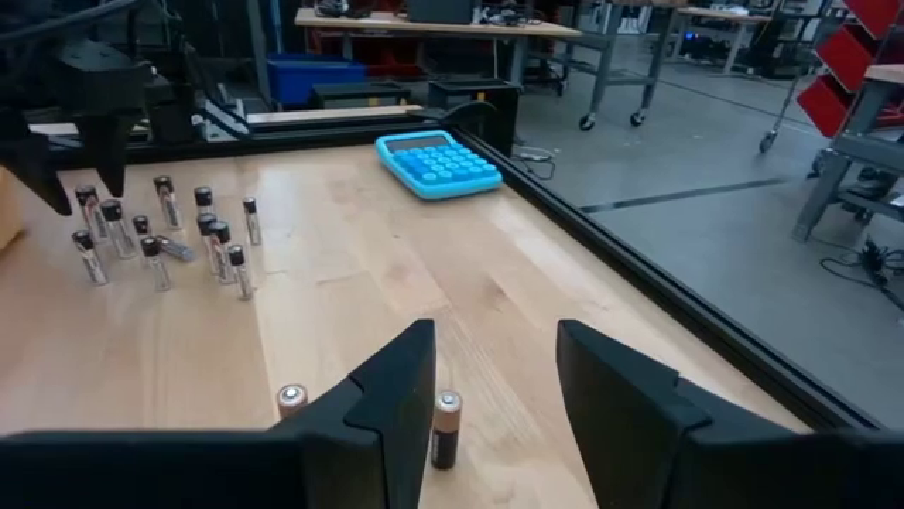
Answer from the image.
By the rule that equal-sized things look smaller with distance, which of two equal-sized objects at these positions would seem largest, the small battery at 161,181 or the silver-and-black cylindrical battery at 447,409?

The silver-and-black cylindrical battery

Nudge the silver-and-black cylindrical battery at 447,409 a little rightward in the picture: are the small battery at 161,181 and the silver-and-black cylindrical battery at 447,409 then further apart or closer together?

Further apart

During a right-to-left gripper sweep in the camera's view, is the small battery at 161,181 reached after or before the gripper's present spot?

After

